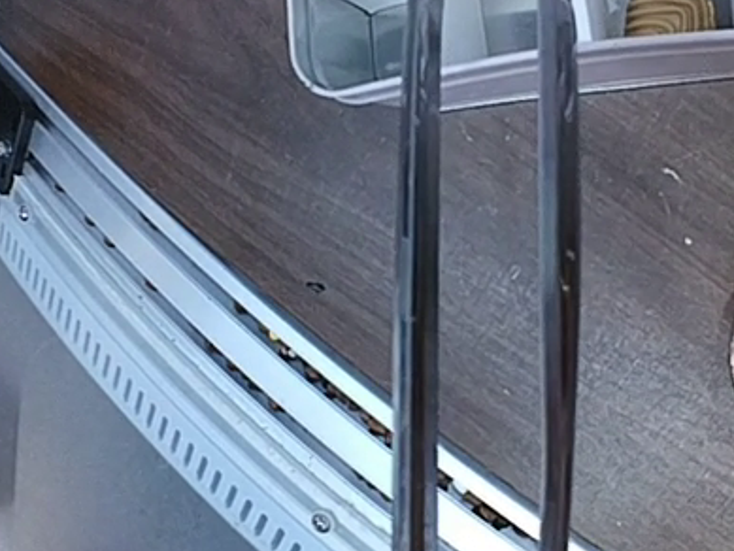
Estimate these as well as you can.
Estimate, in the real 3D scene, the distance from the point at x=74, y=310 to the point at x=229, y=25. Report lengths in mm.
About 202 millimetres apart.
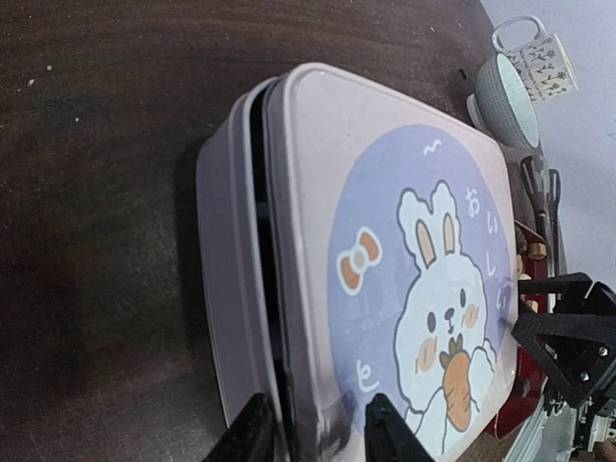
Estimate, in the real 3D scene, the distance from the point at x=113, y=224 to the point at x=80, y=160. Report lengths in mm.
About 32 millimetres apart.
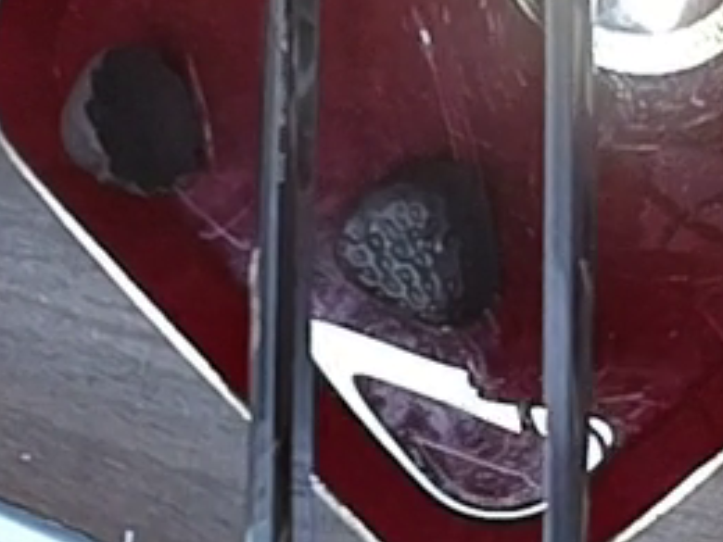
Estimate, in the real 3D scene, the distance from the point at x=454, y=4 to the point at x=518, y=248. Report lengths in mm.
About 49 millimetres apart.
